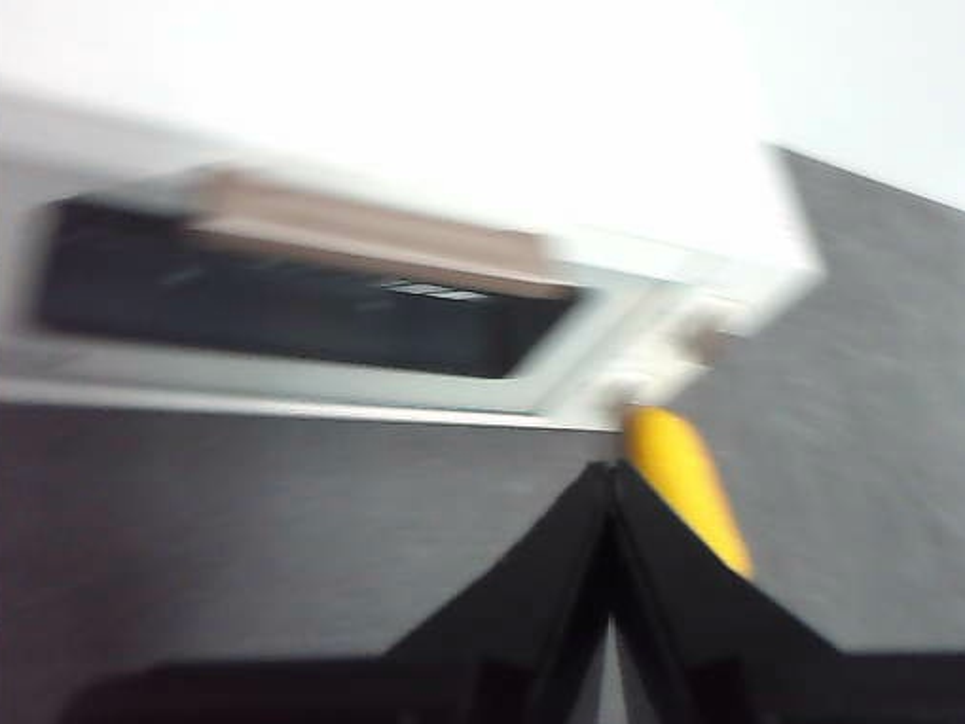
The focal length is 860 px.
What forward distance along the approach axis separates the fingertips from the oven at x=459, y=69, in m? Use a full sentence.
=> In the pointing direction, the distance still to close between the jaws and the oven at x=459, y=69 is 0.258 metres.
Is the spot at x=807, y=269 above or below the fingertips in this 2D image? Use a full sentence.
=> In the 2D image, the spot at x=807, y=269 is above the fingertips.
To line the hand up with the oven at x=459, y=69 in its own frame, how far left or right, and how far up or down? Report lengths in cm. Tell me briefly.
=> Move 6.1 centimetres to the left and 4.2 centimetres up.
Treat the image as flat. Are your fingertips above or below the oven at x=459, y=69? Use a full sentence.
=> In the image, the fingertips are below the oven at x=459, y=69.
